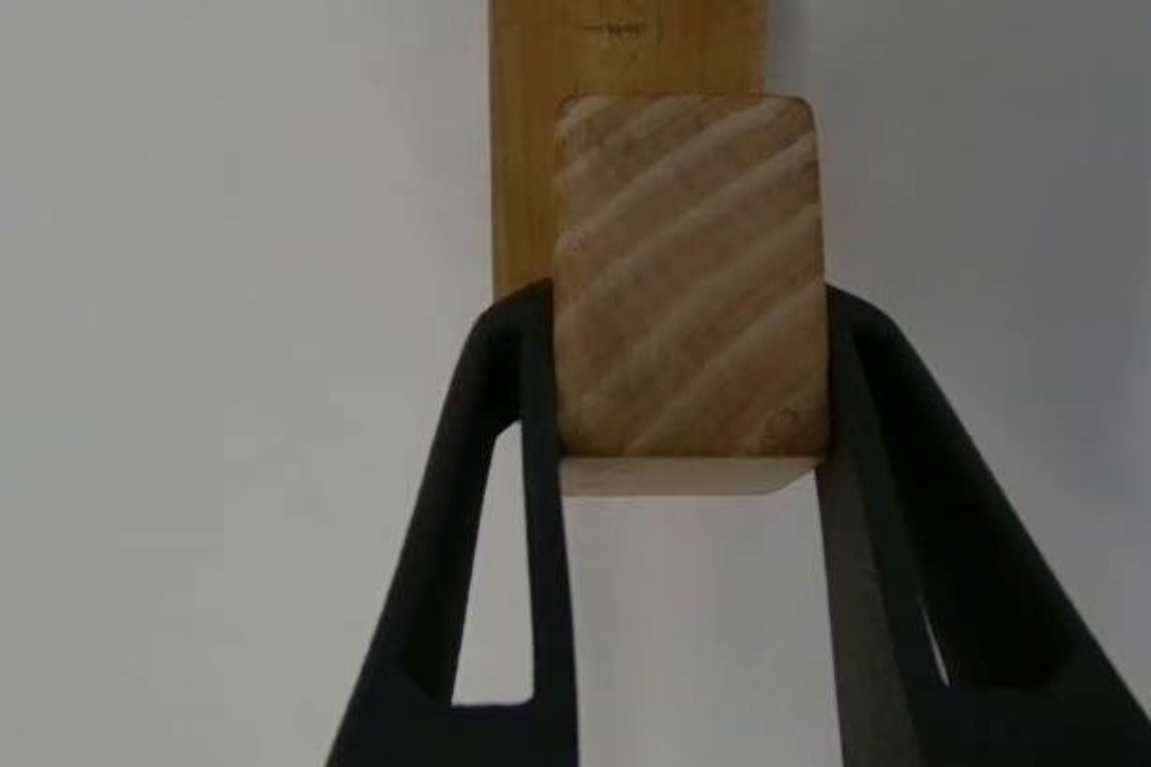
The actual distance between the smooth stacked blocks near (623,6) and the striped-grain triangular wooden block near (690,276) is close to 35 mm.
The physical width of the striped-grain triangular wooden block near (690,276) comes out to 24 mm.
